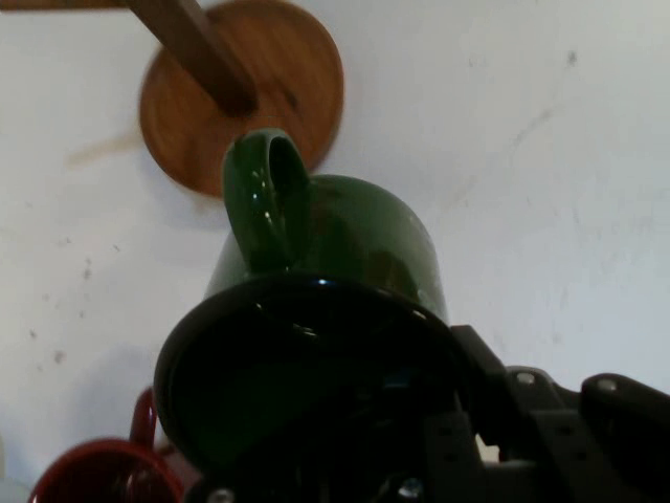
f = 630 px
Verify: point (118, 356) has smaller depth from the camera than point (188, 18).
No
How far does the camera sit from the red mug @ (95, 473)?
14.4 in
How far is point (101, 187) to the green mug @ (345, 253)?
14.4 in
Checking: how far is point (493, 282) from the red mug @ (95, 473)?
10.2 in
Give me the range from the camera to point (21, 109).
19.7 in
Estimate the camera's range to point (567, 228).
15.3 in
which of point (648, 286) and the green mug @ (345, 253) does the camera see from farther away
Point (648, 286)
